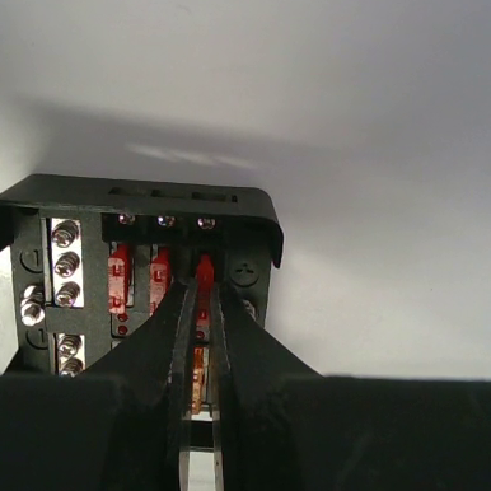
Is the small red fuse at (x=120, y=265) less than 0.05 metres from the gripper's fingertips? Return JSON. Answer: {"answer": true}
